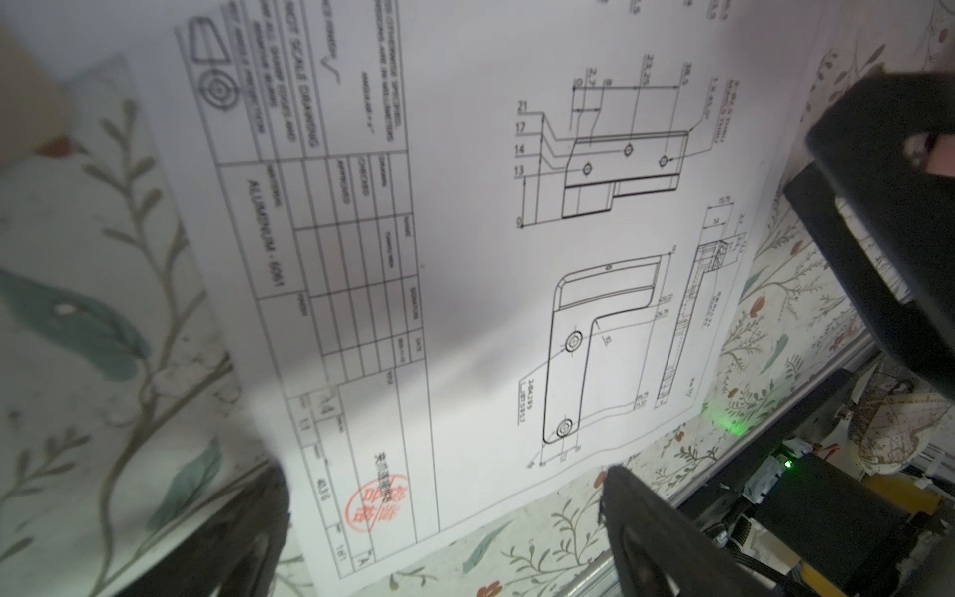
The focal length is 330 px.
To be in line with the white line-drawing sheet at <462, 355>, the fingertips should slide 0.5 centimeters right.
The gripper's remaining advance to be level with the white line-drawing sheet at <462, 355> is 2.6 centimeters.
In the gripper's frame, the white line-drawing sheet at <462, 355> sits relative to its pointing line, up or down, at 2.4 centimeters up.
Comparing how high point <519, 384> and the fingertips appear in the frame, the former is higher.
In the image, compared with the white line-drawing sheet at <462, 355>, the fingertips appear lower.
